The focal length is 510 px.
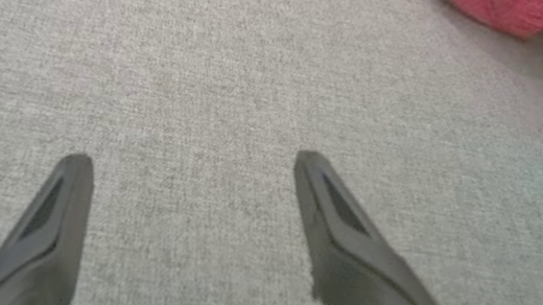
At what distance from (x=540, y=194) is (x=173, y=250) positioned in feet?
0.445

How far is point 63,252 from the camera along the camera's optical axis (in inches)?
3.05

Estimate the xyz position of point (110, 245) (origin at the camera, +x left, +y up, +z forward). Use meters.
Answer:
(0.040, -0.023, 0.124)

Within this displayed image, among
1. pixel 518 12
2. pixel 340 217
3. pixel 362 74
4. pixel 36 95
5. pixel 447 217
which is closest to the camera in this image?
pixel 340 217

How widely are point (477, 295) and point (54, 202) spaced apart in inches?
4.94

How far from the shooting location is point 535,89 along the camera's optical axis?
0.242 meters

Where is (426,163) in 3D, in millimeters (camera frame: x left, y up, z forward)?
(-52, -3, 184)

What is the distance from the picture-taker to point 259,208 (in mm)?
148

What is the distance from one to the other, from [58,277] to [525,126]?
0.198 metres

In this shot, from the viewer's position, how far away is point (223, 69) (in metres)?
0.177

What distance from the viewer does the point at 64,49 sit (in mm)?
157

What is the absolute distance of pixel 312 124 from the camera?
17.6 cm

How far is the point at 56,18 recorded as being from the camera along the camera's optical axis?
16.5 cm

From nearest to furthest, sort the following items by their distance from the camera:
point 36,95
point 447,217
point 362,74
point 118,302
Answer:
point 118,302, point 36,95, point 447,217, point 362,74

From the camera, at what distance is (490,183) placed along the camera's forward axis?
0.623ft

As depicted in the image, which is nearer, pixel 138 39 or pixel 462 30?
pixel 138 39

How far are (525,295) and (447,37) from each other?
0.126m

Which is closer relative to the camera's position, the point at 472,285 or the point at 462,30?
the point at 472,285

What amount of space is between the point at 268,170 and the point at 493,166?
0.290ft

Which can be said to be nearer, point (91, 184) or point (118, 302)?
point (91, 184)

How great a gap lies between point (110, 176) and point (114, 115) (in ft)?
0.072

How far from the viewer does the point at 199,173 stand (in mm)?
147

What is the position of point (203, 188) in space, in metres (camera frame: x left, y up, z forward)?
(0.020, -0.010, 0.145)
